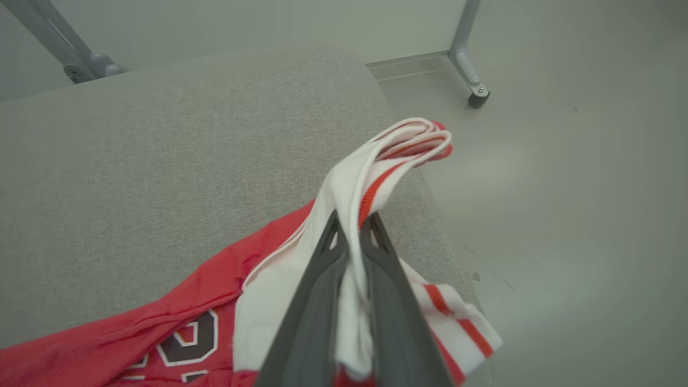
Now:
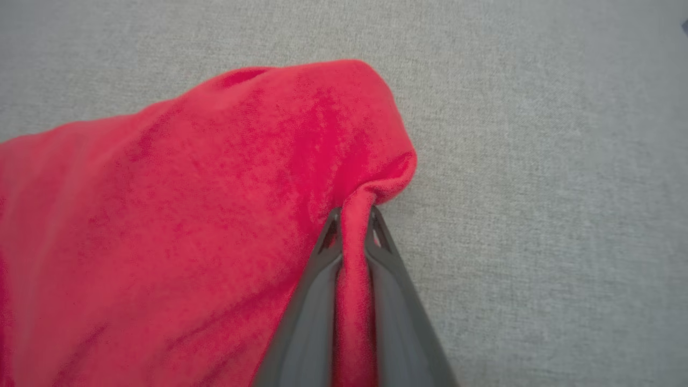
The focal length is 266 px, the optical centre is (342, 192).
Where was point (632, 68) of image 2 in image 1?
[310, 155]
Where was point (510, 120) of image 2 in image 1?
[222, 229]
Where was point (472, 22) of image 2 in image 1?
[200, 163]
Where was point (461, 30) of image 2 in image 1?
[192, 173]
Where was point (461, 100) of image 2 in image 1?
[191, 226]
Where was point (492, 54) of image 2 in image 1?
[213, 184]
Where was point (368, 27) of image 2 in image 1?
[128, 192]
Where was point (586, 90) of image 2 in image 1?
[275, 186]
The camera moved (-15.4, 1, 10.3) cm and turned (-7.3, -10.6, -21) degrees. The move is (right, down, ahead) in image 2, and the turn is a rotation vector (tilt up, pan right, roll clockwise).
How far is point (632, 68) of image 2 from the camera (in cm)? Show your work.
In image 1: (310, 155)
Lens distortion: too large to triangulate
Estimated depth ≈ 16.4 cm
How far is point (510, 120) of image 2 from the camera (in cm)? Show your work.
In image 1: (222, 229)
Lens distortion: small
With the camera's turn undone = (222, 229) rotated by (7.3, 10.6, 21) degrees = (277, 160)
Parallax in x = 277 - 510 = -233 px
Pixels from centre = 277 - 342 = -65 px
Depth = (focal length · move right - pixels from centre · move ahead) / parallax = (266 · (-15.4) - (-65) · 10.3) / (-233) = (-4096.4 - (-669.5)) / (-233) = -3426.9 / (-233) = 14.7 cm
